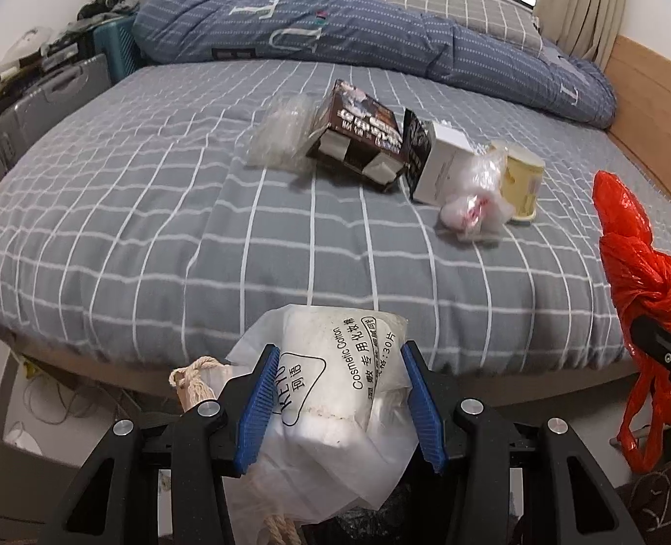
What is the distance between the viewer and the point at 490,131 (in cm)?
48.8

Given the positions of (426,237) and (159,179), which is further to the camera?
(159,179)

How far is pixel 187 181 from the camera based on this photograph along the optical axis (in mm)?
277

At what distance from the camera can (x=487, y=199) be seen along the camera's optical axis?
217mm

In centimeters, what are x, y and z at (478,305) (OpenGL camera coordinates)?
(11.2, -2.5, -21.5)

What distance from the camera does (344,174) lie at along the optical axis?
29.5 cm

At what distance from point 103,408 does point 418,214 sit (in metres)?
0.826

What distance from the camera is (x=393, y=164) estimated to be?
273 millimetres

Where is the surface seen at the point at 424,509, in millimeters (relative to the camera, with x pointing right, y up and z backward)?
(169, -449, -420)

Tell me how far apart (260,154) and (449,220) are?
0.609 ft

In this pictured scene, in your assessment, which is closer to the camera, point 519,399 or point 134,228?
point 134,228

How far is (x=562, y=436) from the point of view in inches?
2.07

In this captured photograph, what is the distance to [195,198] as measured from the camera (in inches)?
10.26

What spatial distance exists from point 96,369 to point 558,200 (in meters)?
0.736

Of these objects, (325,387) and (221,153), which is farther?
(221,153)

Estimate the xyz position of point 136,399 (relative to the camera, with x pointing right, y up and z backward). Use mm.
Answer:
(-495, -311, -577)

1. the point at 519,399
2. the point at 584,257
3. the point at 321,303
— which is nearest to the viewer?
the point at 321,303

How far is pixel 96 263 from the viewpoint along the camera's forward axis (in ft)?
0.672

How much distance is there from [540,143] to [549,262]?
1.536 feet

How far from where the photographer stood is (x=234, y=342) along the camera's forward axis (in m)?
0.205

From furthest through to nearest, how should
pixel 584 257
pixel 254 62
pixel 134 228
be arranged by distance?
pixel 254 62 > pixel 584 257 > pixel 134 228

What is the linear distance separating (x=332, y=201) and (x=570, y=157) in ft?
2.073

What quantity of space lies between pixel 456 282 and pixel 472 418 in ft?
0.550
